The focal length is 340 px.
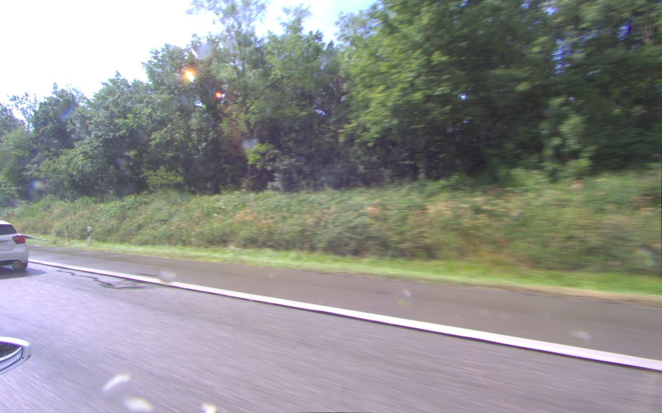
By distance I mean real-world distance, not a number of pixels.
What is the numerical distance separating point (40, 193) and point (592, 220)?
50097mm

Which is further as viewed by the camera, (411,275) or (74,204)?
(74,204)

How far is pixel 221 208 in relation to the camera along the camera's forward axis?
19014mm

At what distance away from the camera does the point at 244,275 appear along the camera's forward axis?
28.2 ft

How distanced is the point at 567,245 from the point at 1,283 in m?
13.8

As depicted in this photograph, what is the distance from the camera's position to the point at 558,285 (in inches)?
316

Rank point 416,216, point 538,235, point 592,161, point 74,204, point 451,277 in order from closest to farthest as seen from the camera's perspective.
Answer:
1. point 451,277
2. point 538,235
3. point 416,216
4. point 592,161
5. point 74,204

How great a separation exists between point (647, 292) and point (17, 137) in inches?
2159

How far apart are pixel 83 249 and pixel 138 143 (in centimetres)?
1522

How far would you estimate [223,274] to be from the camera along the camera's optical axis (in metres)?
8.92

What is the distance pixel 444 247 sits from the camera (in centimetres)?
1061

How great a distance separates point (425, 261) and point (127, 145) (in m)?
28.1

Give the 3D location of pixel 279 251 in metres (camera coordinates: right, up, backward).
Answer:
(-2.10, -1.51, -13.61)

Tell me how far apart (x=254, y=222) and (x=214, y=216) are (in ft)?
12.6

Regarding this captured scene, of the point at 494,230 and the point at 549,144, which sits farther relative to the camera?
the point at 549,144

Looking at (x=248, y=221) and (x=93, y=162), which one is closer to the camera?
(x=248, y=221)

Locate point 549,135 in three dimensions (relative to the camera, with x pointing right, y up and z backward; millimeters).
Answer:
(7937, 2726, -12348)

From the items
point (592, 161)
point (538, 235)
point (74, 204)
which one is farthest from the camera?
point (74, 204)

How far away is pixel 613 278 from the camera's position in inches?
315

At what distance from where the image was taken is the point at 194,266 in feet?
33.9

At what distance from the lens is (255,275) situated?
28.9ft

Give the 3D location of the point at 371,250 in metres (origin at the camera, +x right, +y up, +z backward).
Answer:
(1.40, -1.26, -11.72)

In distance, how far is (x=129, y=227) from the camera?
20.4 metres
